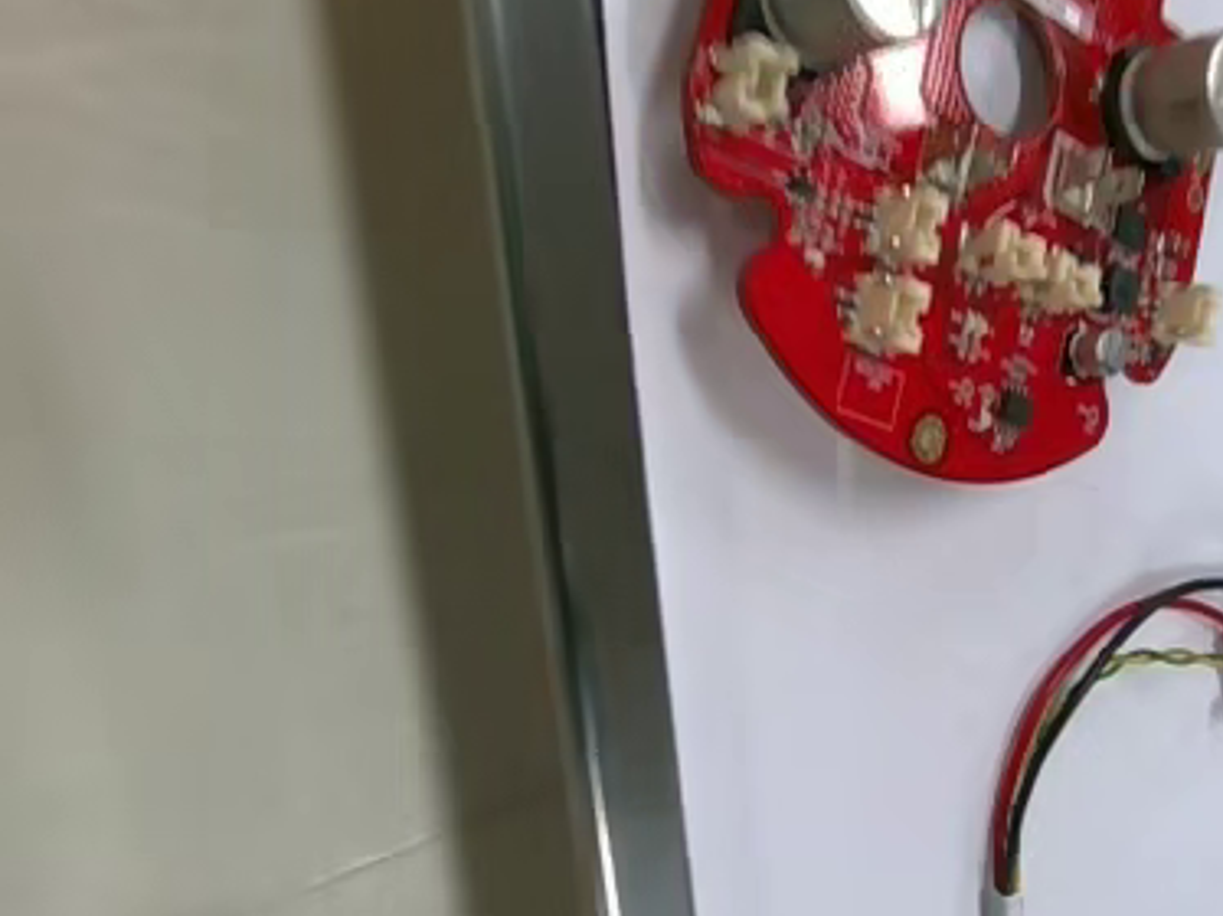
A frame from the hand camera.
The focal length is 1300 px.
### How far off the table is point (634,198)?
0.0 cm.

